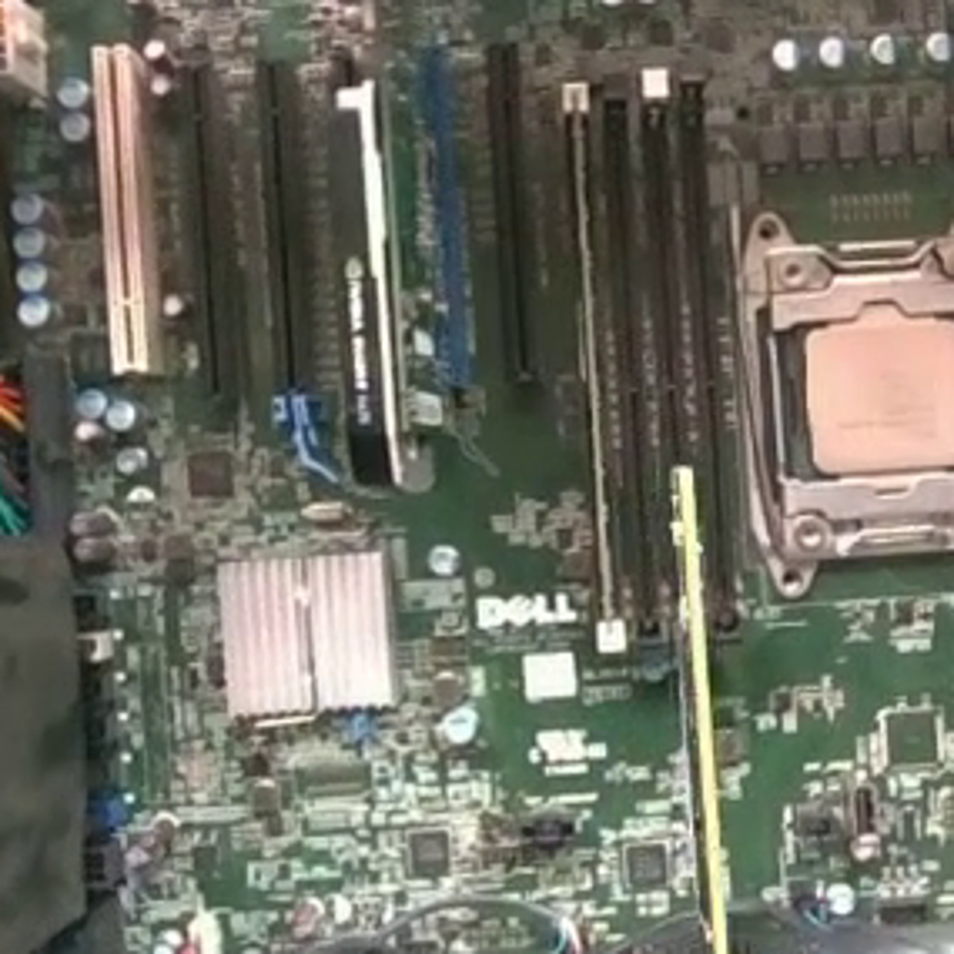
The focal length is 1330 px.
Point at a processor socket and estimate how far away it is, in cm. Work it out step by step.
Position in the image: (888, 430)
Edge pixels: (876, 241), (898, 555)
Size in pixels = sqrt((898 - 876)**2 + (555 - 241)**2) = 315 px
Actual size ~ 8.4 cm
Distance from the camera = focal length * actual size / size in pixels = 1330 * 8.4 / 315 = 35.5 cm
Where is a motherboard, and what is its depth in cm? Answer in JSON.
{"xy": [774, 179], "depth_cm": 35.8}
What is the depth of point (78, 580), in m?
0.356
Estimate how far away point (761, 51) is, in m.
0.358
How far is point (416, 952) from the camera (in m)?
0.358
